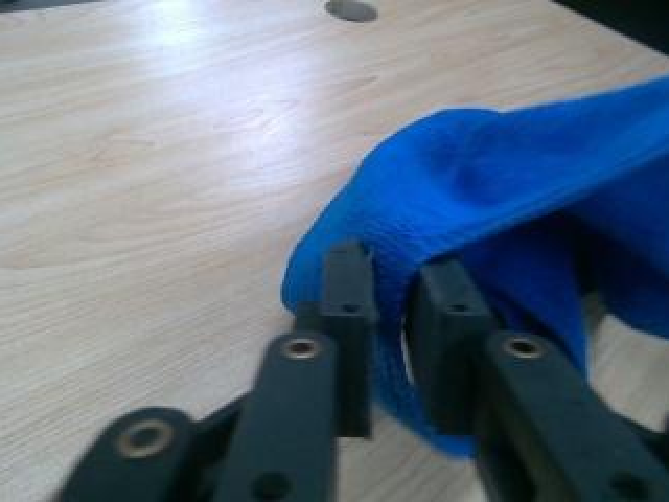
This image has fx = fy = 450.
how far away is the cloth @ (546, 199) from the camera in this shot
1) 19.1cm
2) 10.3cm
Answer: 2
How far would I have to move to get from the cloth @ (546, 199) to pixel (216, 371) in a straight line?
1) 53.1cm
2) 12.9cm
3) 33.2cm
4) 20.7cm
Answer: 2
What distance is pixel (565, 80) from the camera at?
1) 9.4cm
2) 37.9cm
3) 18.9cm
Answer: 2
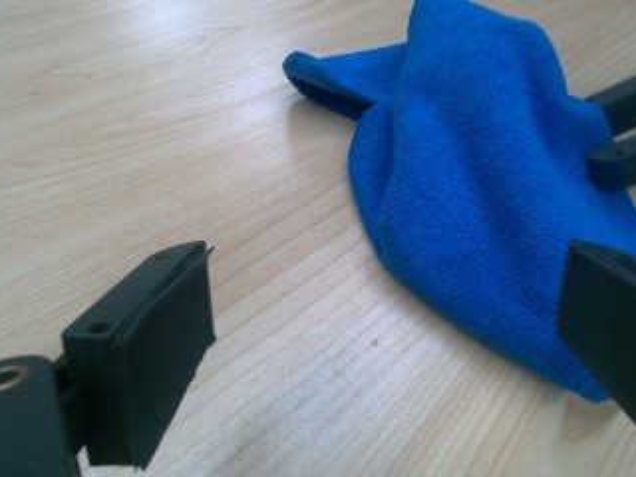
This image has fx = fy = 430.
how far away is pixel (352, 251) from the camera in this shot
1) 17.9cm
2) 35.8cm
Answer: 1
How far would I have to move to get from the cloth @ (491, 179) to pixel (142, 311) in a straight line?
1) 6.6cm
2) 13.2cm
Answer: 2
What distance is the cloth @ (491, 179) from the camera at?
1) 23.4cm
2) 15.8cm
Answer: 2
